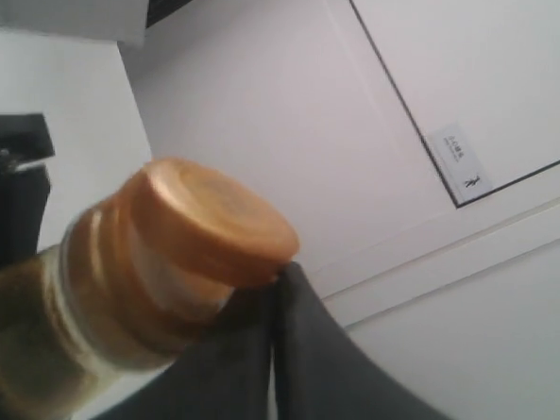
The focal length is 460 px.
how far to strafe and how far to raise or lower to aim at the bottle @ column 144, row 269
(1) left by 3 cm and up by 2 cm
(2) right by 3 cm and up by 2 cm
1
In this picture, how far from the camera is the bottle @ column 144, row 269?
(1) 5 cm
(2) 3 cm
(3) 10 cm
3
